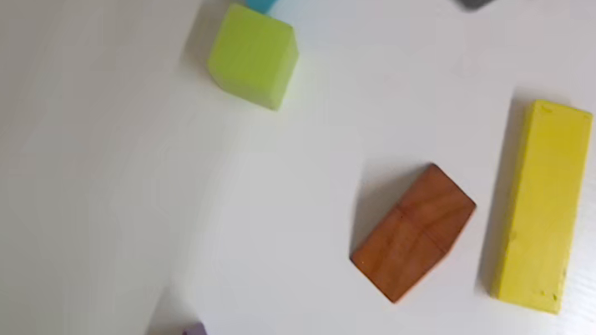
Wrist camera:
Question: What's the camera depth reading for the green cube at pixel 252,56?
Answer: ~23.9 centimeters.

Question: Planning a pinch grasp: is the yellow bar at pixel 553,153 narrower than the 4 centimeters finger gap?
Answer: Yep.

Question: How wide is the green cube at pixel 252,56 from the gripper's point of view?
Answer: ~3.4 centimeters.

Question: depth from camera for the yellow bar at pixel 553,153
Answer: ~25.6 centimeters.

Question: From end to end, how long is the yellow bar at pixel 553,153?
Answer: ~8.7 centimeters.

Question: Give an estimate of the distance between the yellow bar at pixel 553,153 and the green cube at pixel 252,56.
Answer: ~14.0 centimeters.

